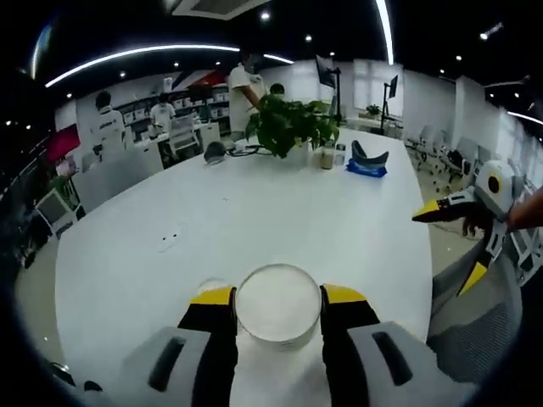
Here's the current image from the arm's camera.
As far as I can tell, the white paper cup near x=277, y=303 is 92mm from the camera.
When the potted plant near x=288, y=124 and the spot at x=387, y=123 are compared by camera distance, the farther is the spot at x=387, y=123.
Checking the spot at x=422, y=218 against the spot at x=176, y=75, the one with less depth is the spot at x=422, y=218.
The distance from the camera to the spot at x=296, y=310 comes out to 87mm.
